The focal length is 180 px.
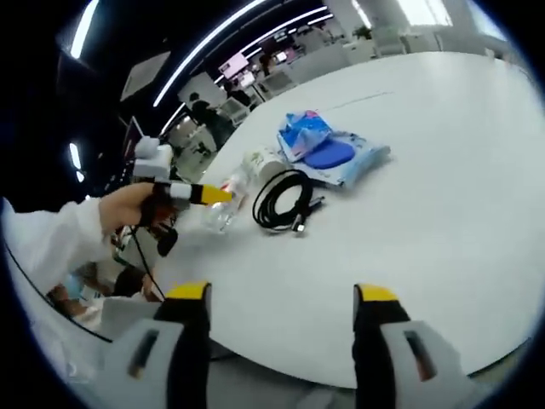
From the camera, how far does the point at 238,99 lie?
2581 mm

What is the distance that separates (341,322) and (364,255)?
75 mm

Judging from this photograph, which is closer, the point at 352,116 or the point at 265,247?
the point at 265,247

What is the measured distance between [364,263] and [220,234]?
279mm

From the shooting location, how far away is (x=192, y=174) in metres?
4.161

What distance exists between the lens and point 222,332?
0.197 m

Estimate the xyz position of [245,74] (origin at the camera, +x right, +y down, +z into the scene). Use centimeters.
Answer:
(-71.4, -269.6, 284.5)

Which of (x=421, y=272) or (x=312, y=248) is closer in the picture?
(x=421, y=272)

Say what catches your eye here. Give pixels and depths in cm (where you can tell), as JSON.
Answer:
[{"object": "bench", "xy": [444, 213]}, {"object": "white sleeve", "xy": [50, 239]}, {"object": "bottle", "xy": [222, 210], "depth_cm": 34.7}]

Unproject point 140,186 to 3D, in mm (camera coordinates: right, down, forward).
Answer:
(-233, -35, 226)

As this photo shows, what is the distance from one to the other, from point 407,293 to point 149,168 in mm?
374

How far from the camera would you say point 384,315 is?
6.5 cm

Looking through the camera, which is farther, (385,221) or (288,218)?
(288,218)

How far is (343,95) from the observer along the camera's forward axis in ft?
1.530

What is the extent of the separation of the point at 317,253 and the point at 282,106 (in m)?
0.735

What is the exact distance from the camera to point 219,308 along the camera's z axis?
22.9 centimetres

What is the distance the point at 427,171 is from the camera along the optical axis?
17.4 cm

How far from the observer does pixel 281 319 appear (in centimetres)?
17.4
